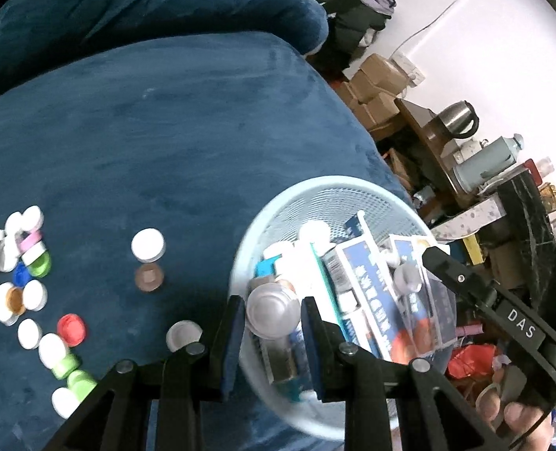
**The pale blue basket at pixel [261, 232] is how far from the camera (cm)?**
17.7

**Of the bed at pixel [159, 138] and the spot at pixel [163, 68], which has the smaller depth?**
bed at pixel [159, 138]

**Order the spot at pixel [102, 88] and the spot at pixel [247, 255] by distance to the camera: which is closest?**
spot at pixel [247, 255]

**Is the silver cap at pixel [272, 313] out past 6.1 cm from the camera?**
yes

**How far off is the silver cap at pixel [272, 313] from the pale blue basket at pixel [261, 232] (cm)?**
7.2

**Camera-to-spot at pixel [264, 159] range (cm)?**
30.1

